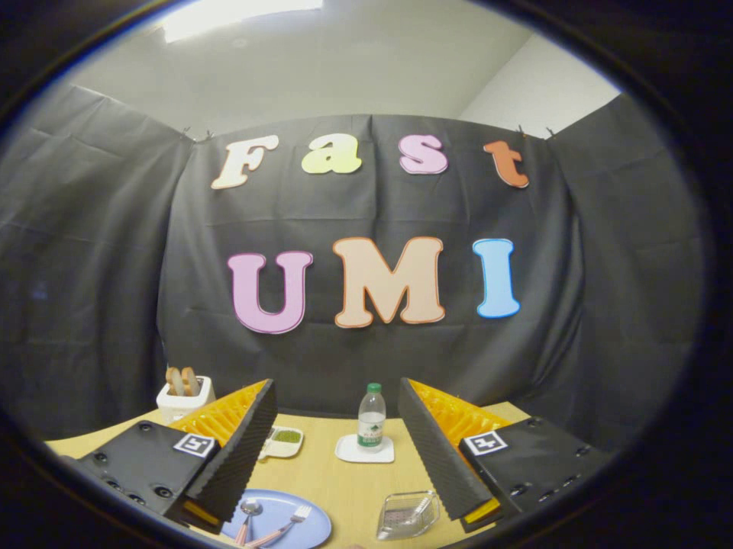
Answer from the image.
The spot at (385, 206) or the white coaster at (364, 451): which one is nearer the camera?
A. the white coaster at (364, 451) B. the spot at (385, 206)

A.

